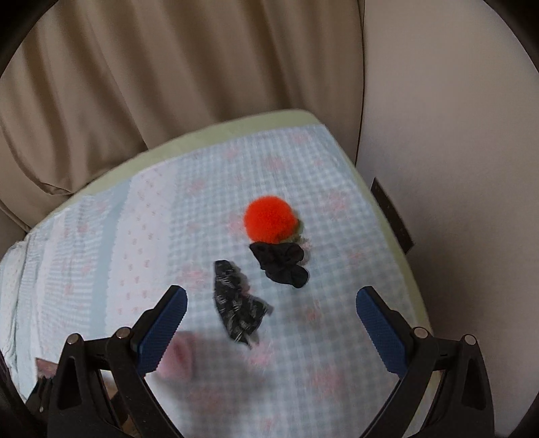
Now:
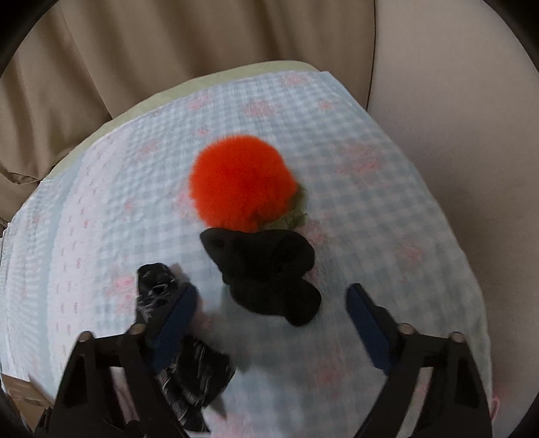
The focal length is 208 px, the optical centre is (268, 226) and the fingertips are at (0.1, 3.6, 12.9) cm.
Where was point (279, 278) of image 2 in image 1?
[288, 264]
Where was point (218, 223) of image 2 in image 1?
[259, 239]
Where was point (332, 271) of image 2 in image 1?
[314, 263]
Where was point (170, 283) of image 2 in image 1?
[233, 270]
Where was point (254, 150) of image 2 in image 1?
[277, 204]
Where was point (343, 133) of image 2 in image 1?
[327, 185]
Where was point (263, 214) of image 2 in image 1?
[281, 236]
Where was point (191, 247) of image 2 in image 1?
[240, 252]
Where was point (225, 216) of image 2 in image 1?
[264, 236]
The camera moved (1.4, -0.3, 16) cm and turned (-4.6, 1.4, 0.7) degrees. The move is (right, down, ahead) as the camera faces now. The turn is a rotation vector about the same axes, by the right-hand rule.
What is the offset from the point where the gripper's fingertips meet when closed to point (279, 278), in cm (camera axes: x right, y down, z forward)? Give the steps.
Match in image 1: (288, 264)
Lens distortion: small
With the camera's turn undone = (288, 264) rotated by (4.6, -1.4, -0.7) degrees = (283, 247)
Parallax in y = 247 - 278 = -31 px
Pixels from centre = 247 - 226 = 21 px
Depth = (focal length * move down - pixels from centre * move ahead) / parallax = (208 * (-0.3) - 21 * 16) / (-31) = (-62.4 - 336) / (-31) = -398.4 / (-31) = 12.9 cm
Right of the camera = (x - centre x) * depth / focal length = (279 - 268) * 12.9 / 208 = 0.7 cm
Down from the camera = (y - centre y) * depth / focal length = (278 - 226) * 12.9 / 208 = 3.2 cm
From the fingertips = (right, down, depth) - fingertips = (0.7, 3.2, 12.9) - (0.1, 3.6, 12.9) = (0.6, -0.4, 0.0) cm
Is that point where the fingertips would close? yes
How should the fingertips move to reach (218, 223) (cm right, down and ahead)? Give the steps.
Match in image 1: (259, 239)
Lens distortion: small
With the camera's turn undone = (259, 239) rotated by (4.6, -1.4, -0.7) degrees = (254, 222)
Parallax in x = 254 - 218 = 36 px
Pixels from centre = 254 - 268 = -14 px
Depth = (focal length * move right - pixels from centre * move ahead) / parallax = (208 * 1.4 - (-14) * 16) / 36 = (291.2 - (-224)) / 36 = 515.2 / 36 = 14.3 cm
Right of the camera ~ -3.6 cm
Down from the camera ~ -0.2 cm
From the fingertips = (right, down, depth) - fingertips = (-3.6, -0.2, 14.3) - (0.1, 3.6, 12.9) = (-3.7, -3.8, 1.4) cm
Is that point where the fingertips would close? no
